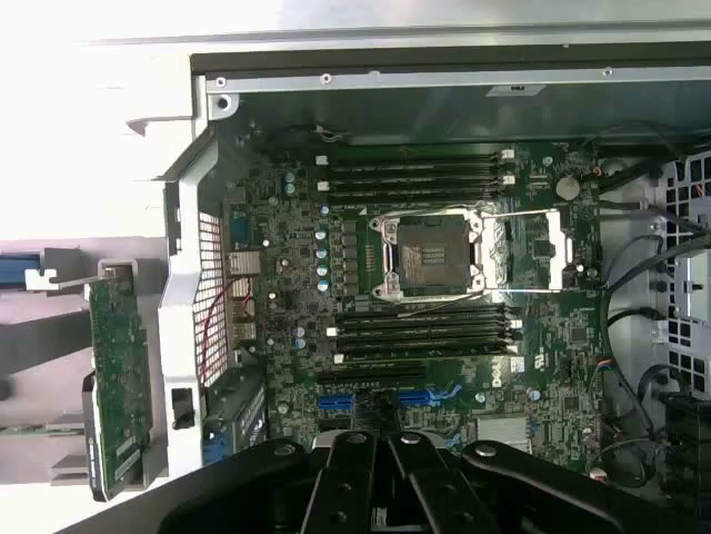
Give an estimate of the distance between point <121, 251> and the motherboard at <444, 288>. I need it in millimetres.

274 mm

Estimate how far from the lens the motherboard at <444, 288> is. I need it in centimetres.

36.1 cm

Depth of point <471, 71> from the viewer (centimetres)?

20.9 cm

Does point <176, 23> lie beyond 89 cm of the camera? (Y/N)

N

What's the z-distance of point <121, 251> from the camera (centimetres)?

36.9 cm

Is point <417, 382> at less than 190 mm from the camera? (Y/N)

N

